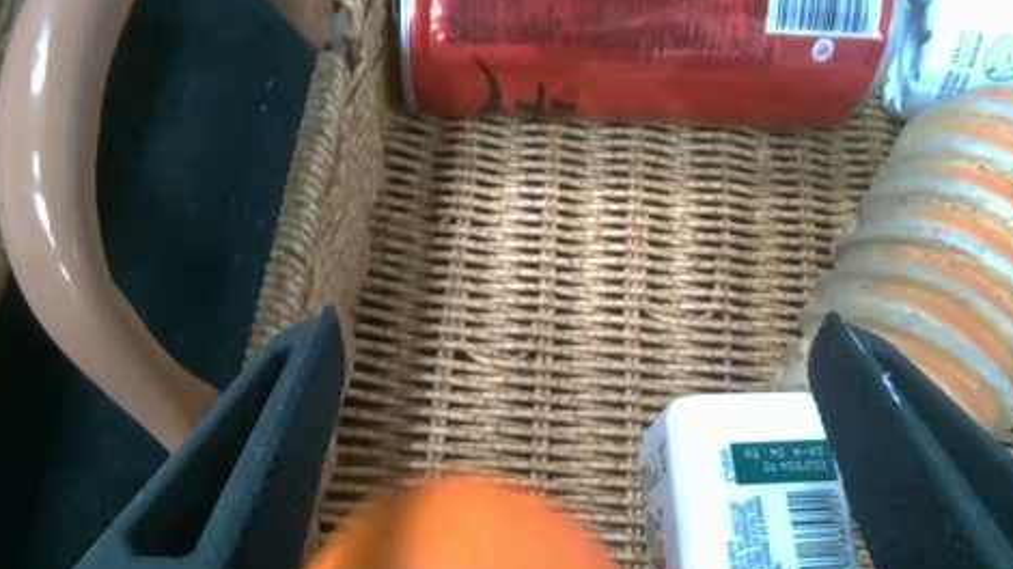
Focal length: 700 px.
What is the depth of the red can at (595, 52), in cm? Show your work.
Actual span ≈ 14.6 cm
Opposite edges: (401, 52), (893, 52)
Apparent span = 893 − 401 = 492 px
Depth = focal length × actual span ÷ apparent span = 700 × 14.6 ÷ 492 = 20.8 cm
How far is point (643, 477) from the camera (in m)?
0.192
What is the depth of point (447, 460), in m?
0.207
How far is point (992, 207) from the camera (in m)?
0.197
